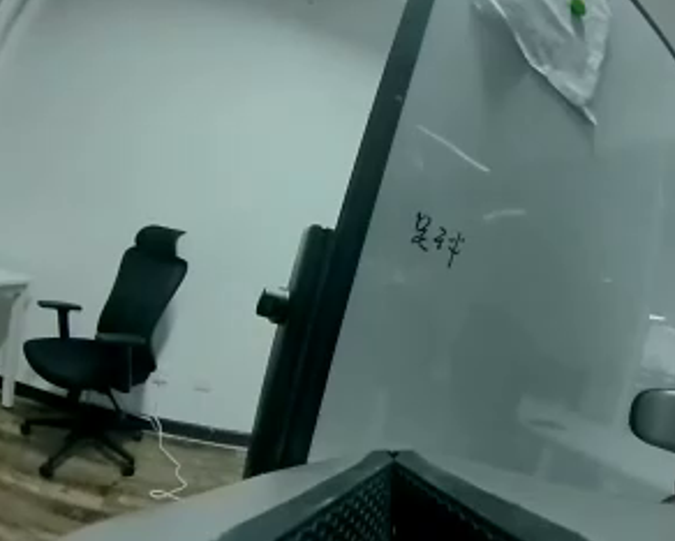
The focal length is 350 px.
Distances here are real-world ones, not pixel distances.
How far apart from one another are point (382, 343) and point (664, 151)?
0.54m

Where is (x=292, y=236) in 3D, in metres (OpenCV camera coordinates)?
(-0.274, -0.203, 2.120)

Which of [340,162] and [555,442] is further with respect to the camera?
[340,162]

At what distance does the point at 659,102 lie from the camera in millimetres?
380

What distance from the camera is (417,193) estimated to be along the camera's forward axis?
0.25 metres

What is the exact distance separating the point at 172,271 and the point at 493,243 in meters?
1.81

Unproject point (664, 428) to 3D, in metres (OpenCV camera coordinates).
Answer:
(0.133, 0.066, 0.098)

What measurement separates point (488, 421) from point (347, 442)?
0.14 metres

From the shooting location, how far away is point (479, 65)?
0.878ft

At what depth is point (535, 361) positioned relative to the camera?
298mm

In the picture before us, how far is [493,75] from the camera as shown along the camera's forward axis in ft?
0.89

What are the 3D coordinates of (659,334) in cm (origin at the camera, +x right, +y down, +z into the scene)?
(48.7, 9.6, 39.1)

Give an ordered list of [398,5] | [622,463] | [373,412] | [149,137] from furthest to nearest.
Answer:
[398,5]
[149,137]
[622,463]
[373,412]

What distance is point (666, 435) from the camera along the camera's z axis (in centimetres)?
9.6

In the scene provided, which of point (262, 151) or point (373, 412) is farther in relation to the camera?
point (262, 151)

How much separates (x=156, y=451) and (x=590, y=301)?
2.11 metres

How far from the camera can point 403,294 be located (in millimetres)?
253

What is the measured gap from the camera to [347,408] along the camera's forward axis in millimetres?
242

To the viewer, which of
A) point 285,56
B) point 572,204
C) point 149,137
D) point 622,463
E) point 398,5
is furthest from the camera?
point 398,5

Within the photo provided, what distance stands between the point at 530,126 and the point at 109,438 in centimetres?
216.4

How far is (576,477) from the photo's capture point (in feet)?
1.11

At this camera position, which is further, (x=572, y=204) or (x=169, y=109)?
(x=169, y=109)

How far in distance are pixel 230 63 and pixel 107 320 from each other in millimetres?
1637
